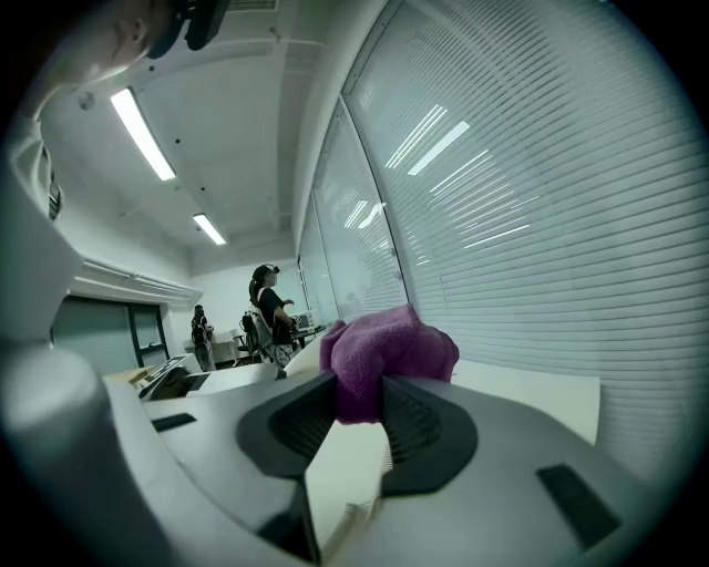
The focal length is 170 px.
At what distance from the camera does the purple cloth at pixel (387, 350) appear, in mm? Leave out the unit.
103

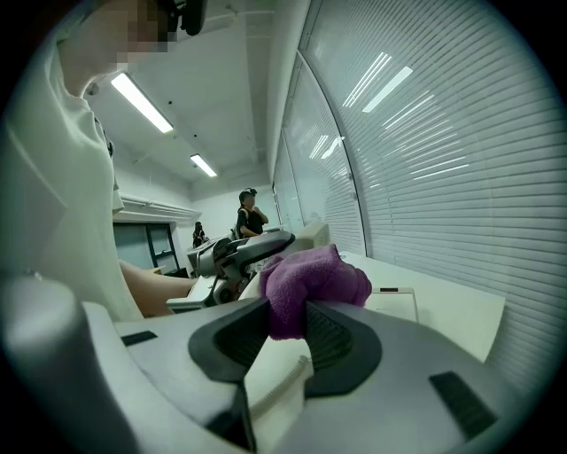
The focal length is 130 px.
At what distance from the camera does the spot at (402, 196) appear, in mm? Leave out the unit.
392

